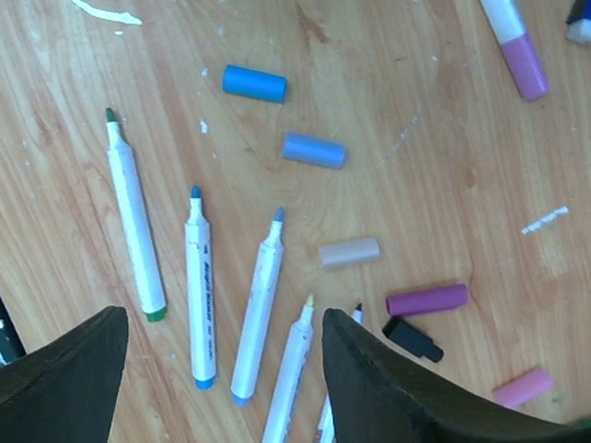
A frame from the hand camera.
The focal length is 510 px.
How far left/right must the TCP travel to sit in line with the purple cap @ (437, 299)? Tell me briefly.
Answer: Maybe 10.8 centimeters to the right.
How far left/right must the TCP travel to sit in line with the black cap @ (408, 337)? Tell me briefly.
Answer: Maybe 9.4 centimeters to the right.
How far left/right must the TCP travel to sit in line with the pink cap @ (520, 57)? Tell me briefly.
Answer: Maybe 13.8 centimeters to the right.
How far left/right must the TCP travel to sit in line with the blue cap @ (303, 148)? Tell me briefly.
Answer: Maybe 3.5 centimeters to the right.
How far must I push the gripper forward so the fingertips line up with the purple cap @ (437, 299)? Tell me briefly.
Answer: The purple cap @ (437, 299): 7.6 centimeters.
